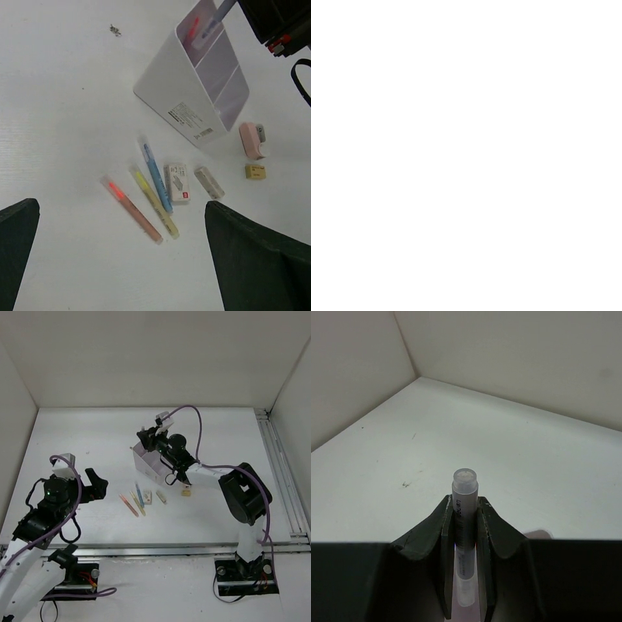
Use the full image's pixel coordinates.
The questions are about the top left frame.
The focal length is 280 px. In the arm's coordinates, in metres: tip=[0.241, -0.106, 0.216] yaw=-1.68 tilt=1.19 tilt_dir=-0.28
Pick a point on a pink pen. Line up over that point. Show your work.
Pink pen: pixel (193, 29)
Spot straight below the gripper: (61, 230)
Error right in the picture ≈ 0.143 m
Error up in the picture ≈ 0.264 m
Picture right, in the arm's axes = (cos(yaw), sin(yaw)) = (cos(-1.68), sin(-1.68)) = (-0.109, -0.994)
Picture up, in the arm's axes = (-sin(yaw), cos(yaw)) = (0.994, -0.109)
Move = error right · picture right + error up · picture up = 0.143 · (-0.109, -0.994) + 0.264 · (0.994, -0.109) = (0.247, -0.171) m
Target = tip + move = (0.241, -0.106) + (0.247, -0.171) = (0.488, -0.277) m
Distance to move = √(0.247² + (-0.171)²) = 0.300 m
Lined up to begin with (within 0.02 m)? 0.300 ≥ 0.02, so no
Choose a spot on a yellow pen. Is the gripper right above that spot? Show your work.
Yellow pen: pixel (154, 202)
Spot straight below the gripper: (61, 230)
Error right in the picture ≈ 0.122 m
Error up in the picture ≈ 0.040 m
Picture right, in the arm's axes = (cos(yaw), sin(yaw)) = (cos(-1.68), sin(-1.68)) = (-0.109, -0.994)
Picture up, in the arm's axes = (-sin(yaw), cos(yaw)) = (0.994, -0.109)
Move = error right · picture right + error up · picture up = 0.122 · (-0.109, -0.994) + 0.040 · (0.994, -0.109) = (0.026, -0.126) m
Target = tip + move = (0.241, -0.106) + (0.026, -0.126) = (0.267, -0.232) m
Distance to move = √(0.026² + (-0.126)²) = 0.129 m
Lined up (within 0.02 m)? 0.129 ≥ 0.02, so no
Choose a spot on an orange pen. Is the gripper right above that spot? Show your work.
Orange pen: pixel (132, 209)
Spot straight below the gripper: (61, 230)
Error right in the picture ≈ 0.090 m
Error up in the picture ≈ 0.029 m
Picture right, in the arm's axes = (cos(yaw), sin(yaw)) = (cos(-1.68), sin(-1.68)) = (-0.109, -0.994)
Picture up, in the arm's axes = (-sin(yaw), cos(yaw)) = (0.994, -0.109)
Move = error right · picture right + error up · picture up = 0.090 · (-0.109, -0.994) + 0.029 · (0.994, -0.109) = (0.019, -0.093) m
Target = tip + move = (0.241, -0.106) + (0.019, -0.093) = (0.260, -0.199) m
Distance to move = √(0.019² + (-0.093)²) = 0.095 m
Lined up (within 0.02 m)? 0.095 ≥ 0.02, so no
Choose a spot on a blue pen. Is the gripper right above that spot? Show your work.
Blue pen: pixel (154, 175)
Spot straight below the gripper: (61, 230)
Error right in the picture ≈ 0.123 m
Error up in the picture ≈ 0.079 m
Picture right, in the arm's axes = (cos(yaw), sin(yaw)) = (cos(-1.68), sin(-1.68)) = (-0.109, -0.994)
Picture up, in the arm's axes = (-sin(yaw), cos(yaw)) = (0.994, -0.109)
Move = error right · picture right + error up · picture up = 0.123 · (-0.109, -0.994) + 0.079 · (0.994, -0.109) = (0.065, -0.131) m
Target = tip + move = (0.241, -0.106) + (0.065, -0.131) = (0.306, -0.237) m
Distance to move = √(0.065² + (-0.131)²) = 0.146 m
Lined up (within 0.02 m)? 0.146 ≥ 0.02, so no
